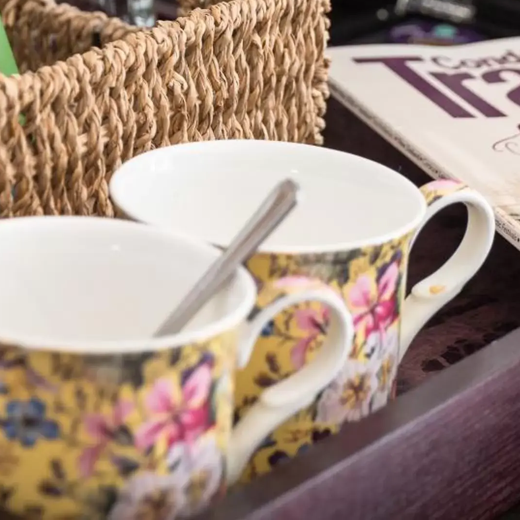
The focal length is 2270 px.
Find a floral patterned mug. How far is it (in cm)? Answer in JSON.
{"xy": [313, 253], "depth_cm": 62.8}
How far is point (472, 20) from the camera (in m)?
0.982
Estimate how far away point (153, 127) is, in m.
0.686
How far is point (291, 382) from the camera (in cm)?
62.1
